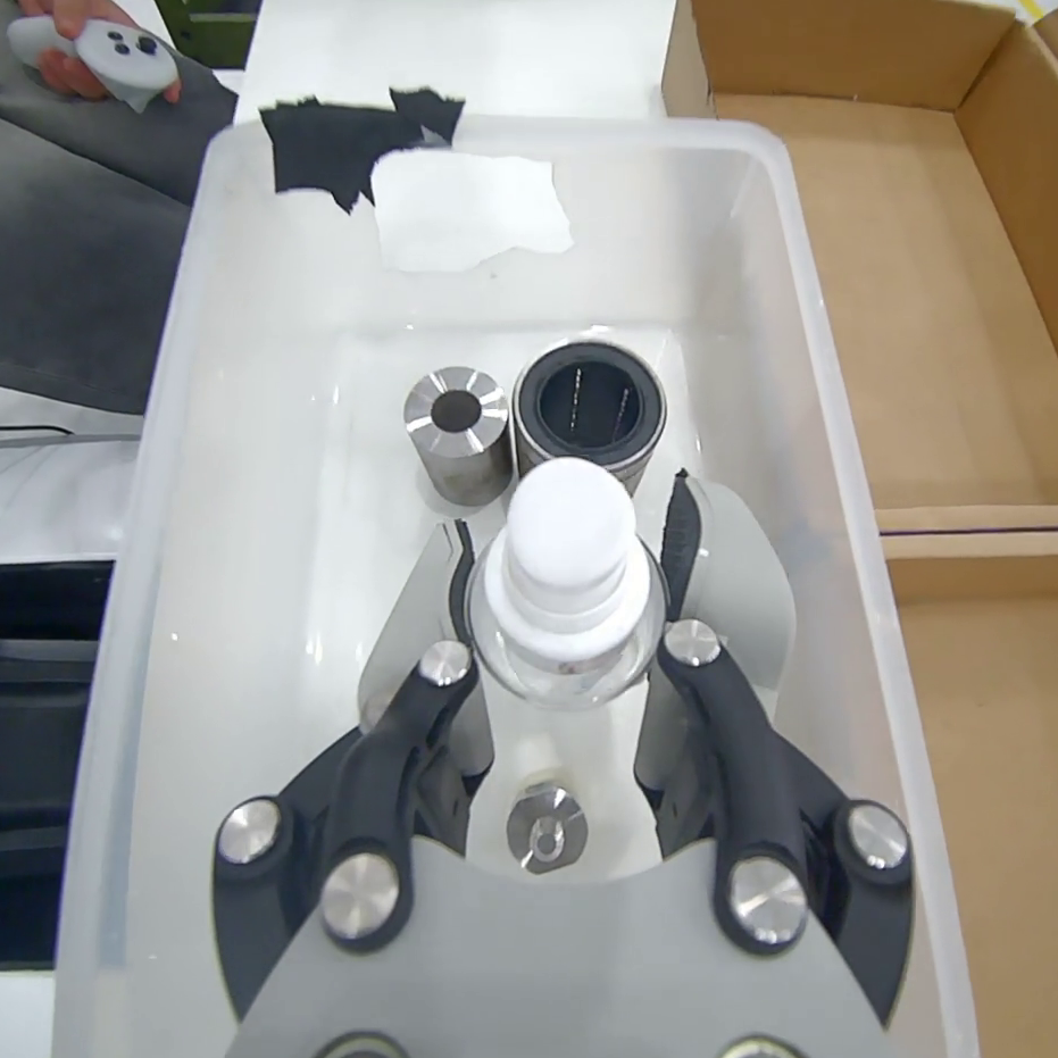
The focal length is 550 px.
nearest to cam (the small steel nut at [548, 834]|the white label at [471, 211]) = the small steel nut
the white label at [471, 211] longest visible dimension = 7 cm
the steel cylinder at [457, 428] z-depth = 20 cm
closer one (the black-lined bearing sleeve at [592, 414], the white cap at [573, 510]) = the white cap
